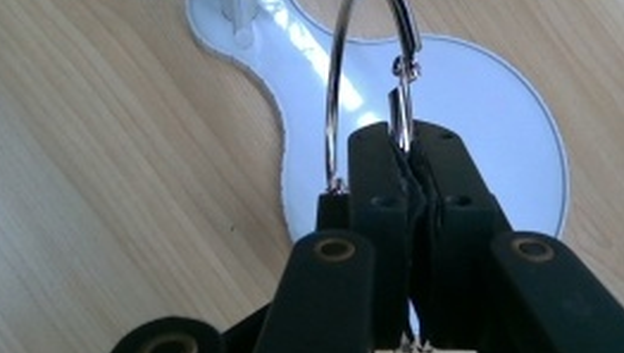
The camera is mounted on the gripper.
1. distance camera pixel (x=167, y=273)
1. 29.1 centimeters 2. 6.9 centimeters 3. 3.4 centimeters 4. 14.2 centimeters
1.
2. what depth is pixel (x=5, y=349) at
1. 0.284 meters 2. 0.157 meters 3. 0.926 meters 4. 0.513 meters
1.
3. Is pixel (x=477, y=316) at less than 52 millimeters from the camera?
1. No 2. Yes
1.
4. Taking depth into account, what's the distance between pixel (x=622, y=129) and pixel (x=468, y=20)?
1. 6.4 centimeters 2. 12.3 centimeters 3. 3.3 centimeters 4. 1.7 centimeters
2.
